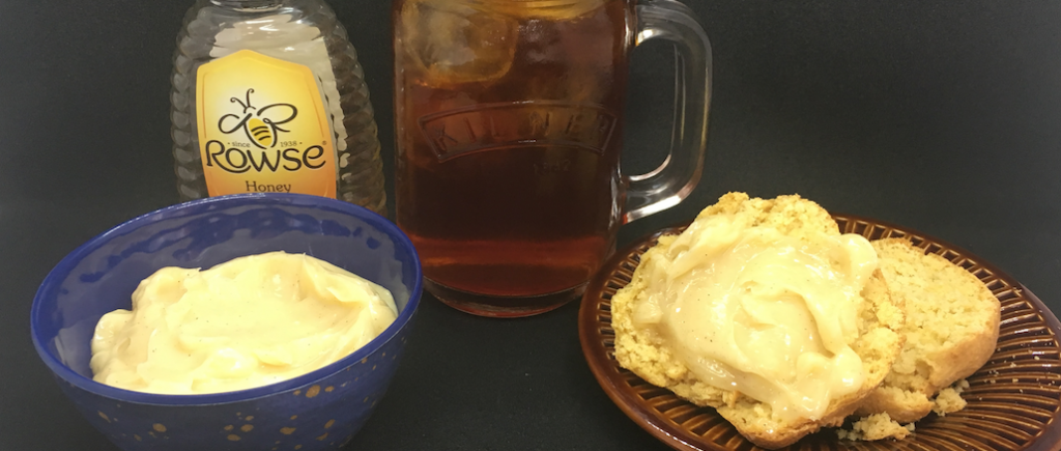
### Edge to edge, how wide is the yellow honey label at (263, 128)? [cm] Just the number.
5.2

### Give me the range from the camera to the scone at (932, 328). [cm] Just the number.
36.0

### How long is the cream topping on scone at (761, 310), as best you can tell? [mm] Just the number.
73

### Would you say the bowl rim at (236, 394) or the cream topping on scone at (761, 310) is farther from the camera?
cream topping on scone

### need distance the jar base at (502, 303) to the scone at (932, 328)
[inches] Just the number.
6.0

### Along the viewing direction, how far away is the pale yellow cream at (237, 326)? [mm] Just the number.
330

